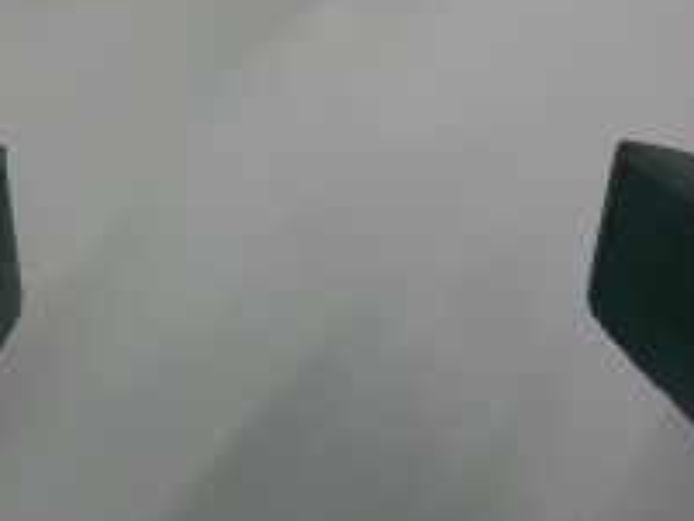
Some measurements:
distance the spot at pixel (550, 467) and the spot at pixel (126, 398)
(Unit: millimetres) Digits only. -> 75
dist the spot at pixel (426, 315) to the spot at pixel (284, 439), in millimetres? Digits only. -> 36
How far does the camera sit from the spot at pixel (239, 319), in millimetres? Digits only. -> 146
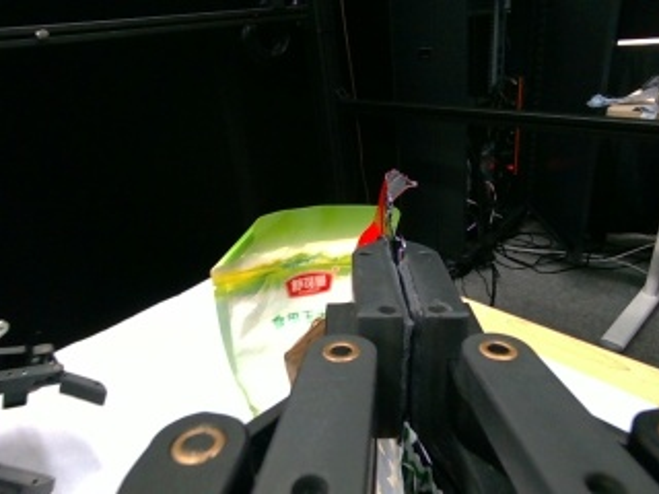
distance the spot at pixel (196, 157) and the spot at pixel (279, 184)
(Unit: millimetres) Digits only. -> 313
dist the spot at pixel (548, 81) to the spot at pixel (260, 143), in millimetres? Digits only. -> 1155
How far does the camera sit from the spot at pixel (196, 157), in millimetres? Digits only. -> 1350
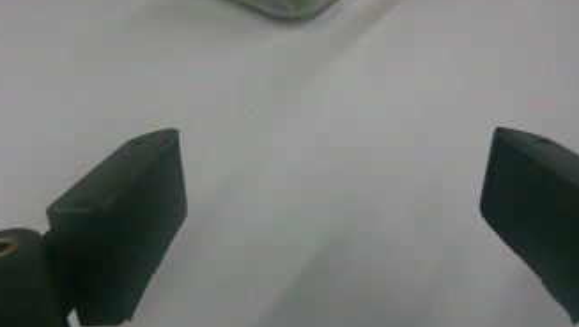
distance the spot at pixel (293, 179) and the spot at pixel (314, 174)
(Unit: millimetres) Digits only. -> 9
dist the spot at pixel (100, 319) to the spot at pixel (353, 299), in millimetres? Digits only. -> 79
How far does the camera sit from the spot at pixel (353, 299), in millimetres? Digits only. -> 126
